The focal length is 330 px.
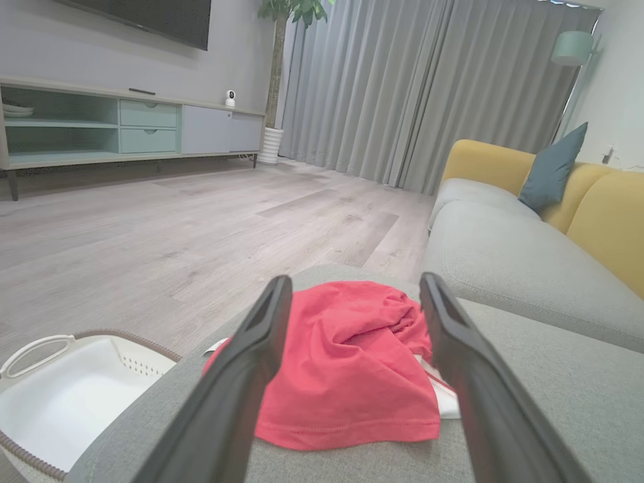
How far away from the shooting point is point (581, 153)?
91.24 inches

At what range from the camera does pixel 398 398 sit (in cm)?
26.0

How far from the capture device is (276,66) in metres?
3.329

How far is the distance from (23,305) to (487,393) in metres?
1.190

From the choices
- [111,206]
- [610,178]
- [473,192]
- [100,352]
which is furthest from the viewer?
[473,192]

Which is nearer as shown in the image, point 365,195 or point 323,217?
point 323,217

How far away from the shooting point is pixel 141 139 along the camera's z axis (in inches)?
79.89

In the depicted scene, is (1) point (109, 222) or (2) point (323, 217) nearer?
(1) point (109, 222)

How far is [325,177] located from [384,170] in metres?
0.795

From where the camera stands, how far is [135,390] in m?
0.606

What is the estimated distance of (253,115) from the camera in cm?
294.8

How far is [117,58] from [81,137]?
0.567 metres

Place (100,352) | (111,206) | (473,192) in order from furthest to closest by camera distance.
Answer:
(473,192), (111,206), (100,352)

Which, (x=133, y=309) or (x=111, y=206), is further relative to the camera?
(x=111, y=206)

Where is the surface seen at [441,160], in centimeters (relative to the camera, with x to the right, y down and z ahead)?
(134.1, -91.2, 361.6)

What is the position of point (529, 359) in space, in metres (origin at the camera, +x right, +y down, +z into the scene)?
(0.255, 0.146, 0.371)

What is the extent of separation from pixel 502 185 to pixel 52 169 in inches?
123.92

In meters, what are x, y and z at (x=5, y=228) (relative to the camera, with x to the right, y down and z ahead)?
(-1.177, -0.049, 1.284)

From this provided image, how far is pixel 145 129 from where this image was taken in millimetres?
2033

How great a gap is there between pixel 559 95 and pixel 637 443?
3.840m

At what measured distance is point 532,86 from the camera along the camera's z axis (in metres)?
3.121

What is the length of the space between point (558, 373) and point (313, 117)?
4021 millimetres

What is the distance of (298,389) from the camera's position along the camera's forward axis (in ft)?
0.853
